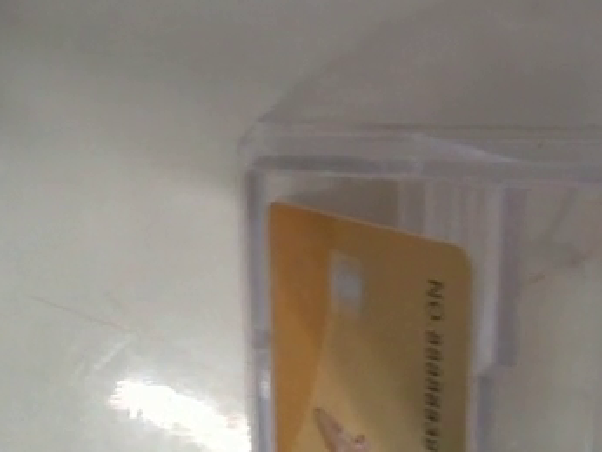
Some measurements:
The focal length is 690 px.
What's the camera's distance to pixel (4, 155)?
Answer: 15.0 cm.
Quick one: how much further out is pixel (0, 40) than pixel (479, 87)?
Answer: 2.3 cm.
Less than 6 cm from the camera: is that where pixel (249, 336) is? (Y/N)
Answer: N.
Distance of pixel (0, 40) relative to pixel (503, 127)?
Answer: 10.1 cm.
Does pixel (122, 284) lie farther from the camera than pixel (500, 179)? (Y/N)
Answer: Y.
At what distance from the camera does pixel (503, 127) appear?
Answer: 12.1 cm.
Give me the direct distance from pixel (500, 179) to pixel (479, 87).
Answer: 1.7 cm.
